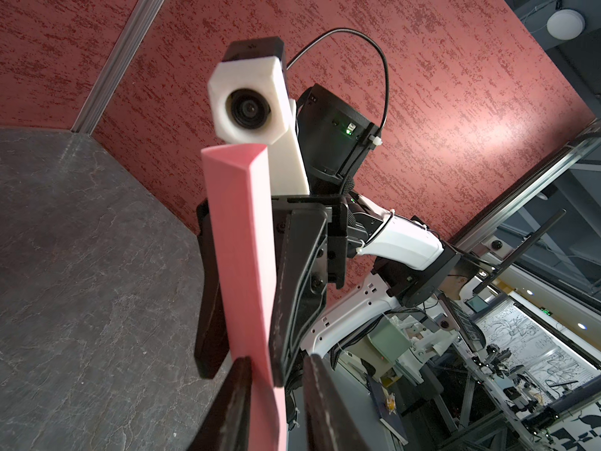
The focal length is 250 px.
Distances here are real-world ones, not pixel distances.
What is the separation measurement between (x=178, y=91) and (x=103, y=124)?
10.29 inches

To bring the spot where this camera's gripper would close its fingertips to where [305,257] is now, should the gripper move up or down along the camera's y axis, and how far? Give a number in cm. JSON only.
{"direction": "up", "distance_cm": 3.5}

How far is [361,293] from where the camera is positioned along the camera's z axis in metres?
0.477

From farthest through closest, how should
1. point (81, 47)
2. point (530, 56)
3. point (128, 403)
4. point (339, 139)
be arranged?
point (530, 56) > point (81, 47) > point (128, 403) > point (339, 139)

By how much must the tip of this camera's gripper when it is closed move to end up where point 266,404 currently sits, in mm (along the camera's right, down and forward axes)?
(-4, 14, 1)

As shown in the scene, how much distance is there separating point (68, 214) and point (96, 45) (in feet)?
1.371

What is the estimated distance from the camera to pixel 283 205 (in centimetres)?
15.9

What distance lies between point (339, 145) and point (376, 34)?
0.594 metres

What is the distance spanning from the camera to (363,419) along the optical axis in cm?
75.2

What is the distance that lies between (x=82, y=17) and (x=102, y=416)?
2.399 feet

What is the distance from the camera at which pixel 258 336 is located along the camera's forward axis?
0.091 m

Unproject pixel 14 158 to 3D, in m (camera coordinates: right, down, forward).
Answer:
(-0.579, -0.127, 0.457)

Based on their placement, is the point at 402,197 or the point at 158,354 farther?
the point at 402,197

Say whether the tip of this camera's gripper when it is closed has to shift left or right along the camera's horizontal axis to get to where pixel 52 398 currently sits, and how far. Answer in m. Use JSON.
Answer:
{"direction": "left", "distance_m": 0.297}

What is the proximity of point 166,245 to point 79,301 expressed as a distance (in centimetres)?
25.7

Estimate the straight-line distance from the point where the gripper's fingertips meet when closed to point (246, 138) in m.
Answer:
0.101

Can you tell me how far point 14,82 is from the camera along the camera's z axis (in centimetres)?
47.7

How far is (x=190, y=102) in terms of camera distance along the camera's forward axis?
69.0 centimetres

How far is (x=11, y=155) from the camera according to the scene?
17.98 inches

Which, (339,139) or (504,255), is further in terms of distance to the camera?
(504,255)

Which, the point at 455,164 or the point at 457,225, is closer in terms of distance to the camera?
the point at 455,164

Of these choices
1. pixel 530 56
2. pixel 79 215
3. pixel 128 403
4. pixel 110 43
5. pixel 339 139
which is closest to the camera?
pixel 339 139

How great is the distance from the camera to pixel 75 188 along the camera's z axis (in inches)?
20.69

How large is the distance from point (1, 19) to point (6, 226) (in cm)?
35.1

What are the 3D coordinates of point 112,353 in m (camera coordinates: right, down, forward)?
(-0.293, 0.187, 0.369)

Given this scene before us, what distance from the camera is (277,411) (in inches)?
3.84

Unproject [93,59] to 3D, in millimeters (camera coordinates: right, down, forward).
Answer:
(-533, -401, 599)
